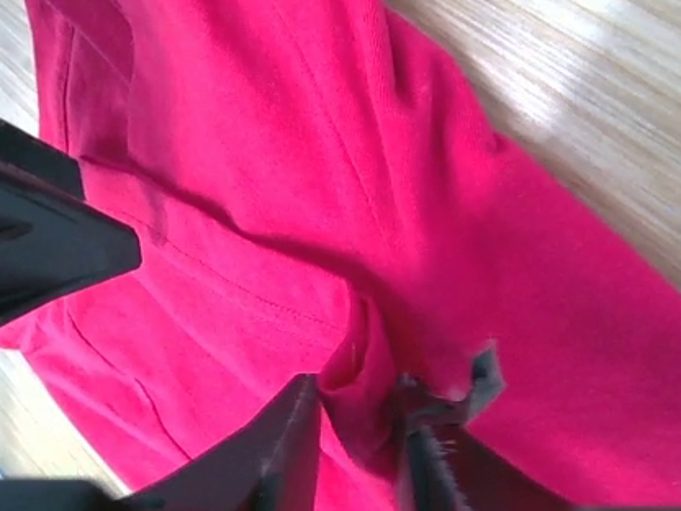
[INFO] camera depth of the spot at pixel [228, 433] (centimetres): 22.1
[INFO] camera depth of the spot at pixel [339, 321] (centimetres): 16.2
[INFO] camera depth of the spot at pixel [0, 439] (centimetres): 40.0
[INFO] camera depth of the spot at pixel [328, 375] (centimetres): 14.7
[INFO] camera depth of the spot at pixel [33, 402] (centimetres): 35.0
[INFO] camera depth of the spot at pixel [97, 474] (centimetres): 32.5
